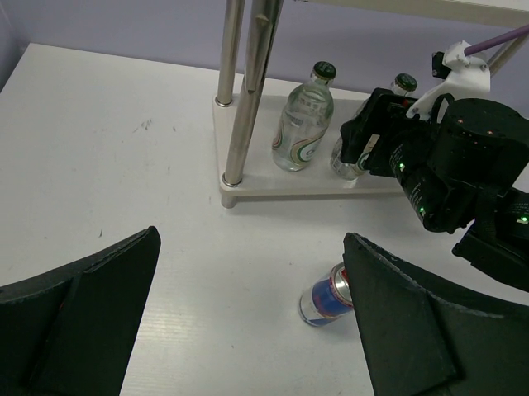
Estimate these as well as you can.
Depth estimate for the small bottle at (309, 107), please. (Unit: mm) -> Depth: 398 mm.
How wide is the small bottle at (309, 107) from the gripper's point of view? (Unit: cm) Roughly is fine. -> Around 6 cm across.
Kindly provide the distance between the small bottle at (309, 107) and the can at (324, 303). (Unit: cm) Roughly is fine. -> It's about 24 cm.
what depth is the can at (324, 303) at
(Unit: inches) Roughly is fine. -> The can at (324, 303) sits about 15 in away.
